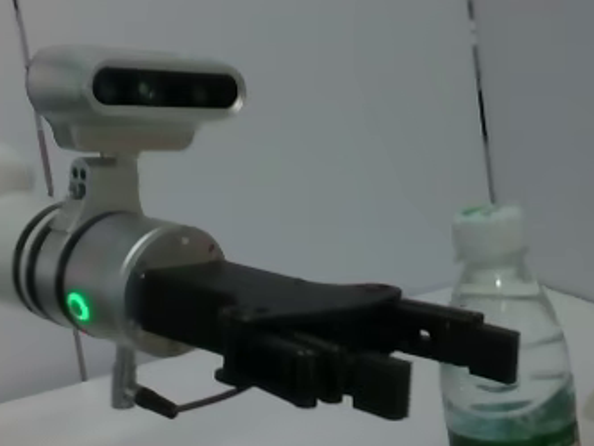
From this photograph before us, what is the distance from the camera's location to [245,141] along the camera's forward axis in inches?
38.01

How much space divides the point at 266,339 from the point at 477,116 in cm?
65.2

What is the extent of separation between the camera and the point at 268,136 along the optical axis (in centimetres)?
97.1

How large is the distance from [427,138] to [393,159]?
3.9 centimetres

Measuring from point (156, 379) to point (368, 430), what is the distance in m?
0.244

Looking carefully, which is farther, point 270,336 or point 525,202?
point 525,202

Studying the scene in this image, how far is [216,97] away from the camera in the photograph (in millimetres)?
509

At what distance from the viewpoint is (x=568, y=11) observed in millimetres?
868

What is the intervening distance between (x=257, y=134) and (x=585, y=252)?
306 mm

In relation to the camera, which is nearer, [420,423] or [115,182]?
[115,182]

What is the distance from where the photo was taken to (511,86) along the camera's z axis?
0.971 meters

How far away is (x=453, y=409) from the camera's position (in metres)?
0.489

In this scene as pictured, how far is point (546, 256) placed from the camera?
0.982 m

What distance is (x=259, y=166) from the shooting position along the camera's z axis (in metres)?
0.973

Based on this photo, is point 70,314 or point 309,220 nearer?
point 70,314

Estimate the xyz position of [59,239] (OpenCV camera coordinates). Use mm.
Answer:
(-109, 7, 507)

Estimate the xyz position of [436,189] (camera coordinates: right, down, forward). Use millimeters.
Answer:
(133, -31, 1029)

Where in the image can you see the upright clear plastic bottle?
(511, 421)
